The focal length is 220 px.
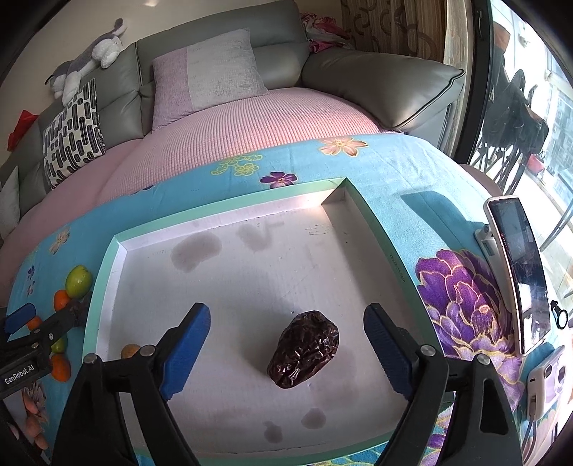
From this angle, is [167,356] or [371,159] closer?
[167,356]

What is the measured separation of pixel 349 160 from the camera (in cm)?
29.7

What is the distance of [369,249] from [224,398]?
17.9cm

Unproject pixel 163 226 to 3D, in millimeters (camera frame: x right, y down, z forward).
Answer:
(-141, -23, 225)

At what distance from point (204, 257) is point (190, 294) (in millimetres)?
42

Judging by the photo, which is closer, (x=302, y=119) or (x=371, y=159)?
(x=371, y=159)

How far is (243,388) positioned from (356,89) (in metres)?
0.66

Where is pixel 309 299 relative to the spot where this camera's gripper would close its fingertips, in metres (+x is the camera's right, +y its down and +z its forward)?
(0.018, 0.007, 0.045)

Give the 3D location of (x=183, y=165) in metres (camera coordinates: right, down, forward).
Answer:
(-0.198, -0.158, 0.373)

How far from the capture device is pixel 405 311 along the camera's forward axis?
0.504 ft

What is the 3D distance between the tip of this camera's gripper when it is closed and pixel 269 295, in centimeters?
5.4

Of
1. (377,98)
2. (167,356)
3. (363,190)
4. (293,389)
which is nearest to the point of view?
(167,356)

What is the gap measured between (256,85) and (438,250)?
0.70 m

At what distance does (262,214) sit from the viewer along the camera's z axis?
23.9 cm

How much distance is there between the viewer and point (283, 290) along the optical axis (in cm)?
18.2

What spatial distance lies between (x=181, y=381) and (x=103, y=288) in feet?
0.64

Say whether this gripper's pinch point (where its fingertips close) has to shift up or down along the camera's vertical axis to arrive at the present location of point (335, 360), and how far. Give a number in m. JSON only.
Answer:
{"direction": "down", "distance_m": 0.046}

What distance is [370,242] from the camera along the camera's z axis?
0.20m

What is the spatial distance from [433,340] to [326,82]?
765 mm

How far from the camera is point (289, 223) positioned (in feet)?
0.75

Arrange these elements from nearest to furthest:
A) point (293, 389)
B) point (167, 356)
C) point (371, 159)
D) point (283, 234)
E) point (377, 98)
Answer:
point (167, 356), point (293, 389), point (283, 234), point (371, 159), point (377, 98)

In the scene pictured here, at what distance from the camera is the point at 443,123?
0.40 m

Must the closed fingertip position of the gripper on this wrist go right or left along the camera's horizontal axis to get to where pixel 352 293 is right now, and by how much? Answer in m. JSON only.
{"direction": "right", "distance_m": 0.054}

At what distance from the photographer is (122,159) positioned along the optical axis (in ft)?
1.93

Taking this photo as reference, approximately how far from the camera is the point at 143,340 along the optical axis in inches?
6.35

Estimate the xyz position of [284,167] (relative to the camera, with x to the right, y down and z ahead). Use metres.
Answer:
(-0.002, -0.113, 0.299)

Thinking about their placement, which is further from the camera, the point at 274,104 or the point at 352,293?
the point at 274,104
